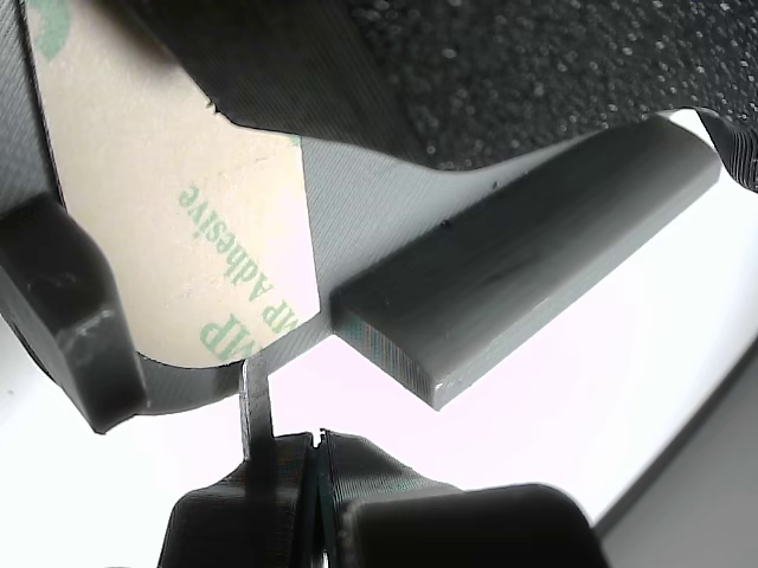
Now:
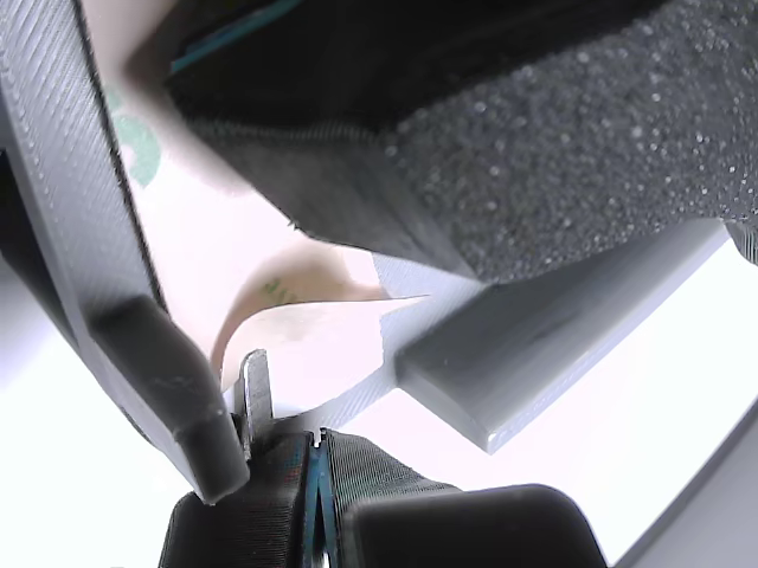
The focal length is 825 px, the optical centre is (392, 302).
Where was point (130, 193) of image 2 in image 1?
[33, 67]
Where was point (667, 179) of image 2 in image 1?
[659, 44]
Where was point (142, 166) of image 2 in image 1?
[49, 35]
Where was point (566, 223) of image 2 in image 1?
[538, 90]
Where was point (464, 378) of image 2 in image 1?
[408, 320]
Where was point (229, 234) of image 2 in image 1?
[144, 127]
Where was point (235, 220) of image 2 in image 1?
[151, 111]
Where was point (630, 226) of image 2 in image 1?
[613, 107]
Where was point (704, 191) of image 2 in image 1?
[700, 69]
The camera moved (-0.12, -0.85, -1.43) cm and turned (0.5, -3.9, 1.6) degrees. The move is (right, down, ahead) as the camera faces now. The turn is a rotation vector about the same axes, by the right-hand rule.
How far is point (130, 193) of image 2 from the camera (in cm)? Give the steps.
Match in image 1: (33, 67)
Lens distortion: too large to triangulate
Estimated depth: about 8.1 cm
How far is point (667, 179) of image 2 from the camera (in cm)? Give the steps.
Match in image 1: (659, 44)
Lens distortion: too large to triangulate
Estimated depth: about 6.8 cm
